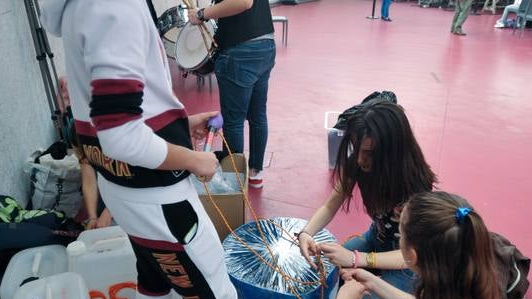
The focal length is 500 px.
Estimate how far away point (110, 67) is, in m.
0.914
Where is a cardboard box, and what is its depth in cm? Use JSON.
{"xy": [228, 199], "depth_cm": 189.1}
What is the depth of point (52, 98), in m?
2.441
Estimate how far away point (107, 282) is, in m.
1.519
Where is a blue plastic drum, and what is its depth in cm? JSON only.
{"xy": [269, 274], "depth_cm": 153.0}
